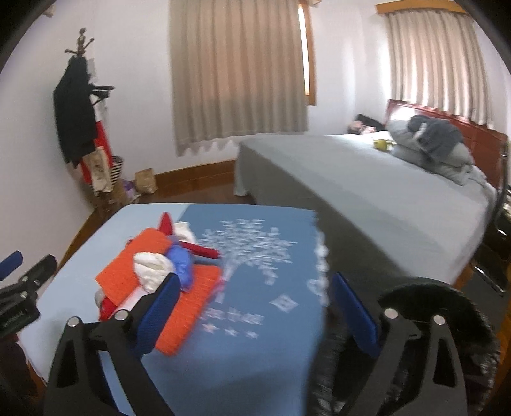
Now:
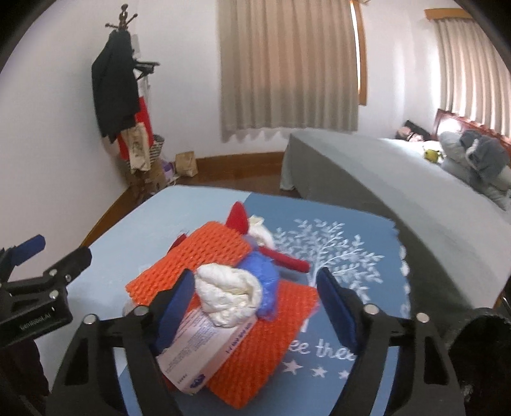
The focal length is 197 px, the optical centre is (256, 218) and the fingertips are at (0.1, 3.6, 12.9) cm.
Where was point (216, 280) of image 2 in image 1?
[143, 261]
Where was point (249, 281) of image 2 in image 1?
[162, 259]
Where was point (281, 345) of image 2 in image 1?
[196, 309]
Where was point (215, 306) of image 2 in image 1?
[144, 278]
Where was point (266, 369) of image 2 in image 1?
[185, 326]
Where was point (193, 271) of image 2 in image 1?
[132, 258]
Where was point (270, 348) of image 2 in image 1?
[188, 311]
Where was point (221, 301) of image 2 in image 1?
[147, 274]
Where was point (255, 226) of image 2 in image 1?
[180, 228]
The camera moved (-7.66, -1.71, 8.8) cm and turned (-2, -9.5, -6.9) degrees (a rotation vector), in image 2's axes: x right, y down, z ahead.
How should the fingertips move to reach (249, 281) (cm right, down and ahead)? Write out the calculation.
In image 1: (162, 259)
Lens distortion: too large to triangulate
Depth ≈ 14.4 cm
Right of the camera ≈ -0.5 cm
Down from the camera ≈ 4.8 cm
From the fingertips = (right, down, depth) - fingertips = (-0.5, 4.8, 14.4) - (0.1, 3.6, 12.9) = (-0.6, 1.2, 1.5) cm
Between the fingers? maybe
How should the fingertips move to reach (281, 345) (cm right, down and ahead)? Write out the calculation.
In image 1: (196, 309)
Lens distortion: too large to triangulate
Depth ≈ 15.3 cm
Right of the camera ≈ 2.3 cm
Down from the camera ≈ 11.7 cm
From the fingertips = (right, down, depth) - fingertips = (2.3, 11.7, 15.3) - (0.1, 3.6, 12.9) = (2.2, 8.1, 2.4) cm
Between the fingers? no
